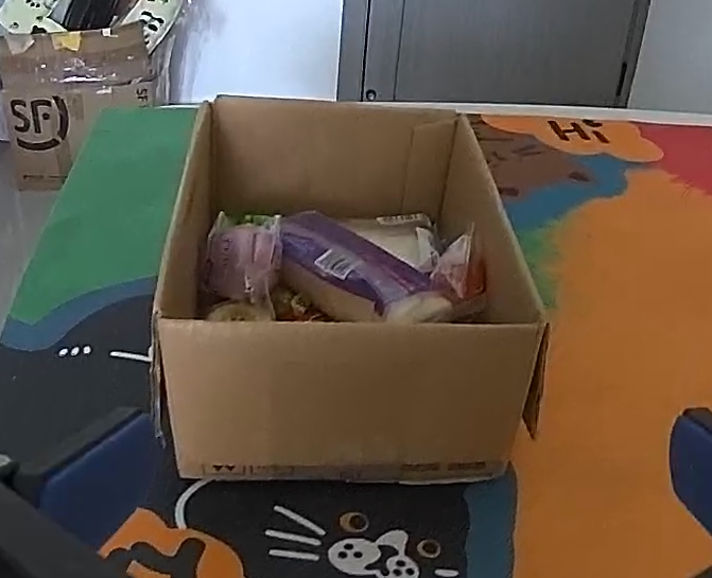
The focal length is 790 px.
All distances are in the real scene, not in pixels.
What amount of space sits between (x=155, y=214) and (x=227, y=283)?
15.9 cm

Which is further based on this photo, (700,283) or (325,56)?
(325,56)

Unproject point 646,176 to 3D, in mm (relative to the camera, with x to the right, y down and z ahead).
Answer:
(244, -93, 629)

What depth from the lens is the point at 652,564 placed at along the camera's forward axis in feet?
1.073

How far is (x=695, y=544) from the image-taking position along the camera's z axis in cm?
33.5

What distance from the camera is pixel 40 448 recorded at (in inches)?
14.23

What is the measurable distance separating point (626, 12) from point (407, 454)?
209.6 centimetres

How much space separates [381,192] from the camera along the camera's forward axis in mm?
481

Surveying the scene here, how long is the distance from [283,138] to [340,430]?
0.203 metres

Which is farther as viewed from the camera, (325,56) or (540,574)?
(325,56)

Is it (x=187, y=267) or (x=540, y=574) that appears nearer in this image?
(x=540, y=574)

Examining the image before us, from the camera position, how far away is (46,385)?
1.300 feet

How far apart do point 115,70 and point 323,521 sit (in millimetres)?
1610

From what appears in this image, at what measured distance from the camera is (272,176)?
1.546 ft

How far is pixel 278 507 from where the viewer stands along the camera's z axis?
347 millimetres

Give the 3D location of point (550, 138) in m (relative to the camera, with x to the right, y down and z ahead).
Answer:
(0.171, -0.132, 0.673)

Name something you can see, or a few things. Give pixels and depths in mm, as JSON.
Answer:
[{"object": "open cardboard box", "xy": [347, 400], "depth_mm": 314}]

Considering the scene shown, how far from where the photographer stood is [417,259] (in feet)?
1.453
